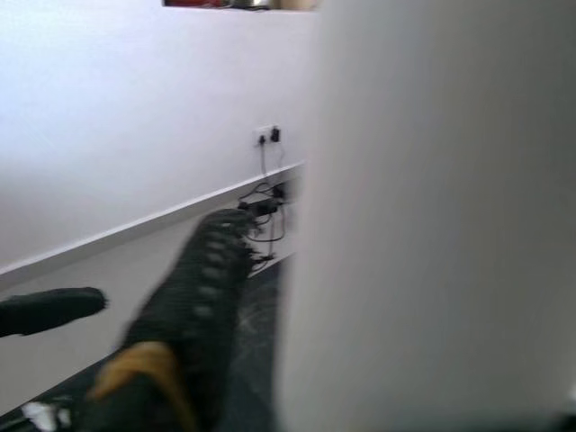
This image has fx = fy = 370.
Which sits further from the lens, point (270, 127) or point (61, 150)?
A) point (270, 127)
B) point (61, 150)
A

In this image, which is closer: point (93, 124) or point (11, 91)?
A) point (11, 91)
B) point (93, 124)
A

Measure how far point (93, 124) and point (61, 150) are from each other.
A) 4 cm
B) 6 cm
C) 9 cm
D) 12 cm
D

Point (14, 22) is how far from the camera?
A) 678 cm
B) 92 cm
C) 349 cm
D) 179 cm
B

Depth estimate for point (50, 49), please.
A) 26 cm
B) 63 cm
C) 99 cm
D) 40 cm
C

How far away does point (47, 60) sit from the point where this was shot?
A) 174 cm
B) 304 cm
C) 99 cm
C

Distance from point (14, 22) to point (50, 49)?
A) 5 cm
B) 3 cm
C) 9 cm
C

